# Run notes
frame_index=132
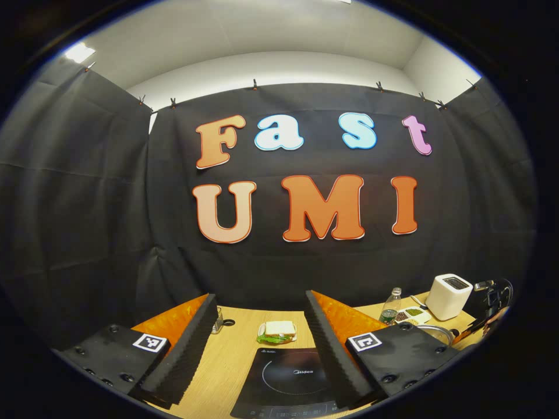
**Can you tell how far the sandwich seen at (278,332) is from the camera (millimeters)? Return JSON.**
{"estimate_mm": 479}

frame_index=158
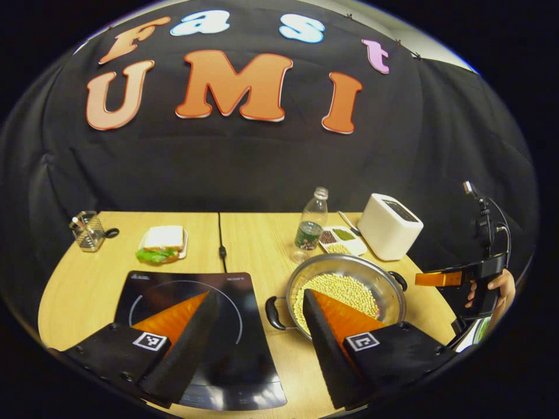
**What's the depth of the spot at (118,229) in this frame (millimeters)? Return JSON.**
{"estimate_mm": 416}

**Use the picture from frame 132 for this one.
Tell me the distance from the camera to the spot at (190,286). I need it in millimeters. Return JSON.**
{"estimate_mm": 768}

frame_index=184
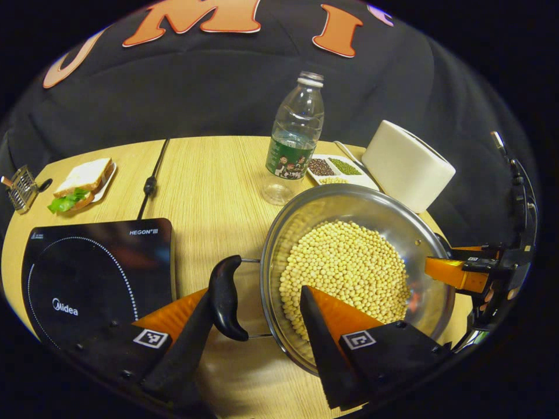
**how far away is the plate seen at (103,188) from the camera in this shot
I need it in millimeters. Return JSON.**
{"estimate_mm": 195}

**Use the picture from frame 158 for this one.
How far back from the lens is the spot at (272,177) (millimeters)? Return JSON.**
{"estimate_mm": 624}

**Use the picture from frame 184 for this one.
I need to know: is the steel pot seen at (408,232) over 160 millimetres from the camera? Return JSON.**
{"estimate": true}

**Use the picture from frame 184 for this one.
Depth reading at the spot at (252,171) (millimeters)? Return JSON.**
{"estimate_mm": 326}

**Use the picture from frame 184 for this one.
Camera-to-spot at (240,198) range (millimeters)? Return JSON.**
{"estimate_mm": 272}

